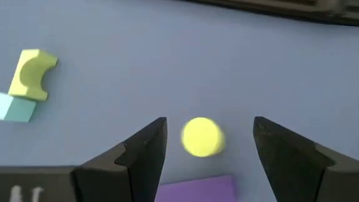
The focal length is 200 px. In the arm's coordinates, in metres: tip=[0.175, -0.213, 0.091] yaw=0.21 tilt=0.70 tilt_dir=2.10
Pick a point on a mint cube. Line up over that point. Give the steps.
Mint cube: pixel (12, 107)
Going straight down, the gripper lands at: (226, 137)
Gap right in the picture ~ -0.256 m
Gap up in the picture ~ 0.037 m
Picture right, in the arm's axes = (cos(yaw), sin(yaw)) = (cos(0.21), sin(0.21)) = (0.978, 0.208)
Picture up, in the arm's axes = (-sin(yaw), cos(yaw)) = (-0.208, 0.978)
Move = gap right * picture right + gap up * picture up = -0.256 * (0.978, 0.208) + 0.037 * (-0.208, 0.978) = (-0.258, -0.017) m
New position = tip + move = (0.175, -0.213) + (-0.258, -0.017) = (-0.083, -0.230) m
Length of the move = sqrt((-0.258)**2 + (-0.017)**2) = 0.259 m
Lined up before the move (within 0.02 m)? 0.259 >= 0.02, so no
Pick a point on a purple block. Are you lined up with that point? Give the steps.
Purple block: pixel (195, 188)
Going straight down, the gripper lands at: (226, 137)
Gap right in the picture ~ -0.030 m
Gap up in the picture ~ -0.046 m
Picture right, in the arm's axes = (cos(yaw), sin(yaw)) = (cos(0.21), sin(0.21)) = (0.978, 0.208)
Picture up, in the arm's axes = (-sin(yaw), cos(yaw)) = (-0.208, 0.978)
Move = gap right * picture right + gap up * picture up = -0.030 * (0.978, 0.208) + (-0.046) * (-0.208, 0.978) = (-0.020, -0.051) m
New position = tip + move = (0.175, -0.213) + (-0.020, -0.051) = (0.155, -0.264) m
Length of the move = sqrt((-0.020)**2 + (-0.051)**2) = 0.055 m
Lined up (within 0.02 m)? 0.055 >= 0.02, so no
